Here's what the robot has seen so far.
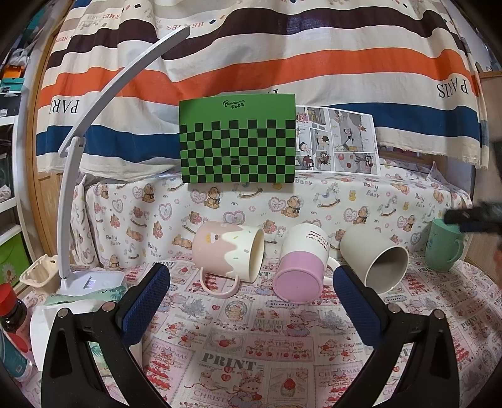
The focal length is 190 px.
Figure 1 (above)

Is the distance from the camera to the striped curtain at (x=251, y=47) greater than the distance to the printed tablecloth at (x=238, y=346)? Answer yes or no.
yes
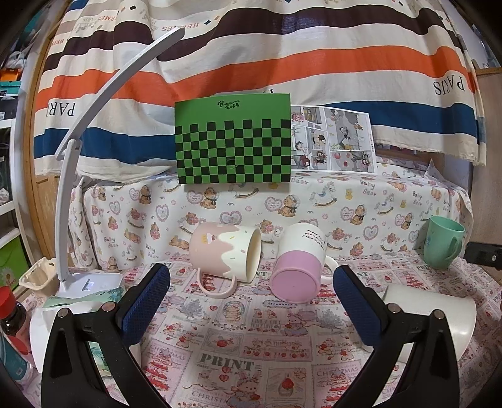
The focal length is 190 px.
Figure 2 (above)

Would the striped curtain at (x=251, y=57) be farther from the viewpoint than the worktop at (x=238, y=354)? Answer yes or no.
yes
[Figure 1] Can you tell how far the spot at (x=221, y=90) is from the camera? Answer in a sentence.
The distance from the camera to the spot at (x=221, y=90) comes out to 32.3 cm.
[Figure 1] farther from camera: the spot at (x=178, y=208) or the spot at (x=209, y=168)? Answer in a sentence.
Of the spot at (x=178, y=208) and the spot at (x=209, y=168), the more distant from the viewpoint is the spot at (x=178, y=208).
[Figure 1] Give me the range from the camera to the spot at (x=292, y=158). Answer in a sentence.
The distance from the camera to the spot at (x=292, y=158) comes out to 26.6 cm.
